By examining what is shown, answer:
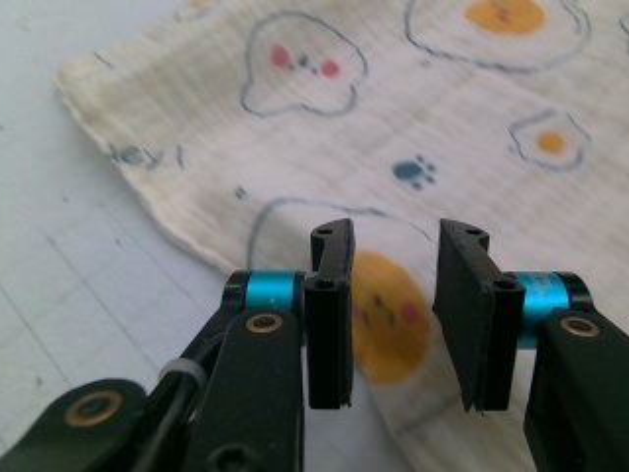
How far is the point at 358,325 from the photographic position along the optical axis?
110 millimetres

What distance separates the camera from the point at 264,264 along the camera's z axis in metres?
0.132

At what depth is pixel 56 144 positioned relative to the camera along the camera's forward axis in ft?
0.600

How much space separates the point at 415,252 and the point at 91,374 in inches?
4.00

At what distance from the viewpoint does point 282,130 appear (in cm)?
17.3

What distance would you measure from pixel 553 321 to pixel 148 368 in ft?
0.362

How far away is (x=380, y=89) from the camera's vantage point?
0.180m

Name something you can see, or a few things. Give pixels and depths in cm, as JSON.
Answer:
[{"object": "cloth", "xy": [488, 126], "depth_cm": 16.5}, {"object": "white mat", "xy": [14, 215], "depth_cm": 16.5}]

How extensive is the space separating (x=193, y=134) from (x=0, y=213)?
74 millimetres

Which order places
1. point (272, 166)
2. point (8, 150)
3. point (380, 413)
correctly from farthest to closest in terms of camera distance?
point (8, 150), point (272, 166), point (380, 413)

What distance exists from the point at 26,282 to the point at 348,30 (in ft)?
0.533

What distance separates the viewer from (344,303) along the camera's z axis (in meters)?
0.074

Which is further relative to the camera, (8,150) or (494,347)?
(8,150)

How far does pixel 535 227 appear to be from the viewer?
0.459ft

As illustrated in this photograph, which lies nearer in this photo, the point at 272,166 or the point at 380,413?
the point at 380,413

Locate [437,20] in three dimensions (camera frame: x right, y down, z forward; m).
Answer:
(0.059, -0.103, 0.199)

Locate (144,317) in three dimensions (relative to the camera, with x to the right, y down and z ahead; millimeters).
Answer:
(-53, 25, 138)

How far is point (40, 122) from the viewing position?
0.626 feet
